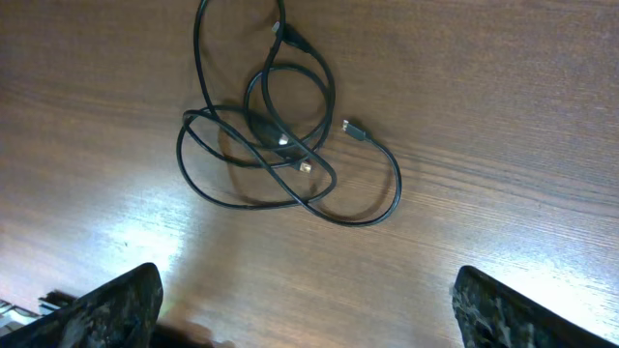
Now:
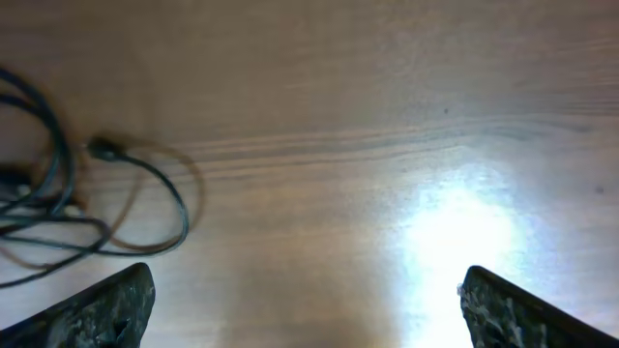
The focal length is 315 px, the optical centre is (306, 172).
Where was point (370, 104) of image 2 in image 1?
[603, 165]
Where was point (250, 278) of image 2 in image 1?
[413, 277]
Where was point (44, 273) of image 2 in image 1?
[253, 206]
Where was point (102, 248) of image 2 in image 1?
[309, 204]
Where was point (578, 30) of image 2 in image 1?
out of view
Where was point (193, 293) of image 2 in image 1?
[357, 270]
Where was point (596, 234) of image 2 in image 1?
out of view
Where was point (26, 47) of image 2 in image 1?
[344, 42]
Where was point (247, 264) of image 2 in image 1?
[418, 263]
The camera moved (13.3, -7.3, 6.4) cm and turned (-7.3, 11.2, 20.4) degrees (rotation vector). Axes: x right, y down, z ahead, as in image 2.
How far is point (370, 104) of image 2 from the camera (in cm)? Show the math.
Match in image 1: (603, 165)
Lens distortion: small
Corrected for the turn = (603, 165) rotated by (7.3, -11.2, -20.4) degrees = (487, 47)
Disparity in x = 487 - 370 = 117 px
Pixels from centre = 487 - 306 = 181 px
Depth = (focal length * move right - pixels from centre * move ahead) / disparity = (315 * 13.3 - 181 * 6.4) / 117 = (4189.5 - 1158.4) / 117 = 3031.1 / 117 = 25.9 cm
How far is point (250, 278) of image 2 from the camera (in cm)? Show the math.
Match in image 1: (413, 277)
Lens distortion: small
Corrected for the turn = (413, 277) rotated by (7.3, -11.2, -20.4) degrees = (367, 201)
Disparity in x = 367 - 250 = 117 px
Pixels from centre = 367 - 306 = 61 px
Depth = (focal length * move right - pixels from centre * move ahead) / disparity = (315 * 13.3 - 61 * 6.4) / 117 = (4189.5 - 390.4) / 117 = 3799.1 / 117 = 32.5 cm
